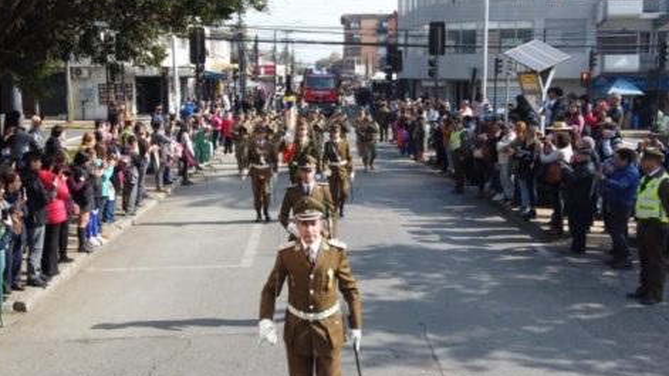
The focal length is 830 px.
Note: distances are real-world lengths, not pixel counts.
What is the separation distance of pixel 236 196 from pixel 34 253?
30.0 ft

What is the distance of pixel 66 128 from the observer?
3836 cm

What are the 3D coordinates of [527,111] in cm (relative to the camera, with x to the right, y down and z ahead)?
(479, -190, 2107)

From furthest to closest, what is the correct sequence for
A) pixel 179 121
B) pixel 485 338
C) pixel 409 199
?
pixel 179 121, pixel 409 199, pixel 485 338

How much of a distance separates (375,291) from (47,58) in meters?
6.77

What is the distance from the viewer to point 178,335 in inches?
330

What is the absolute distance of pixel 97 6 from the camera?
38.9 ft

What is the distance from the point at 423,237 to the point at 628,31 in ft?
137

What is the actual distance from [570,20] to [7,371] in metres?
48.1

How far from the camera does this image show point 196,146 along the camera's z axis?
2507cm

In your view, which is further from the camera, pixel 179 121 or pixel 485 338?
pixel 179 121

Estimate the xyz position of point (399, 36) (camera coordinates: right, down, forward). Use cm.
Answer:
(538, -1262, 6999)

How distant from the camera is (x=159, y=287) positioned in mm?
10540

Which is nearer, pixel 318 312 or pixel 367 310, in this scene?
pixel 318 312

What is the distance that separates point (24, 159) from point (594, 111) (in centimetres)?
1580

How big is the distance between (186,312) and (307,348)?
12.8 feet

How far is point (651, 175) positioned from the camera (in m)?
9.94

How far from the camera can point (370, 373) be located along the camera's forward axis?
23.7ft

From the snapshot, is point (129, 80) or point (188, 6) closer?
point (188, 6)

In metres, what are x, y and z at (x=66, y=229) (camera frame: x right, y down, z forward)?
(-3.75, 0.57, 11.36)

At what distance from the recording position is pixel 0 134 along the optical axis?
52.5ft

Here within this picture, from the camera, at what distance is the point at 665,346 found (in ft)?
26.6

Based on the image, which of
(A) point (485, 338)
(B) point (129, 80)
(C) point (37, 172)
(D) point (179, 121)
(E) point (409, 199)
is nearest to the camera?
(A) point (485, 338)
